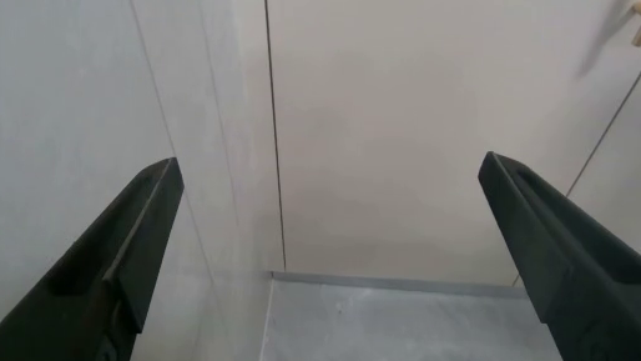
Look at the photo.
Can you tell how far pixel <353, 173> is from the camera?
54.7 centimetres.
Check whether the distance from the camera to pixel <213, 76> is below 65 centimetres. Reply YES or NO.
YES.
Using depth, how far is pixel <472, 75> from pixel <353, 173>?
18.7 centimetres.
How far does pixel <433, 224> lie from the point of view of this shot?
60.9 centimetres.
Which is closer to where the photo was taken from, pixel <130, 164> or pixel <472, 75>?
Pixel <130, 164>.
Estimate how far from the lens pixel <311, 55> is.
43.6 centimetres.
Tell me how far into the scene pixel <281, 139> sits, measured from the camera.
51.2 centimetres.
